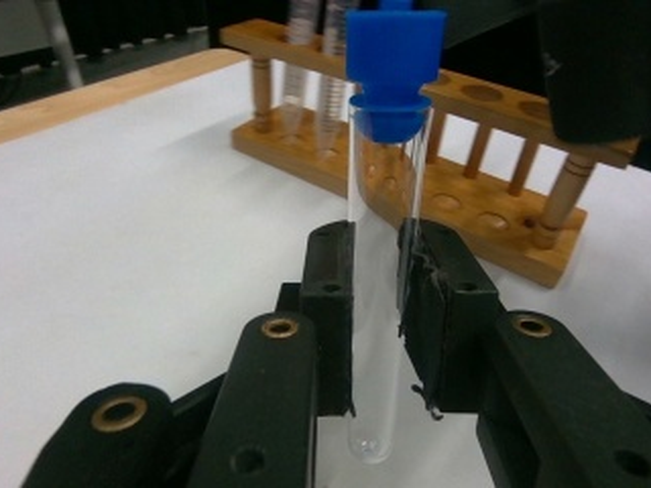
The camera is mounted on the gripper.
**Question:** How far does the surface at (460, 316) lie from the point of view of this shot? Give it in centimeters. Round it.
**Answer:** 7 centimetres

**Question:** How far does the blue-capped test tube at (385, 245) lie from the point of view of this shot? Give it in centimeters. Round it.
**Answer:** 8 centimetres

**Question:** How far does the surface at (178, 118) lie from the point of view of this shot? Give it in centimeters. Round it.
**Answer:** 36 centimetres

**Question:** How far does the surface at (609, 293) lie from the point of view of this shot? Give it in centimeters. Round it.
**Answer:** 24 centimetres

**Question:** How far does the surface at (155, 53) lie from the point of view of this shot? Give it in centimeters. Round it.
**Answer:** 214 centimetres

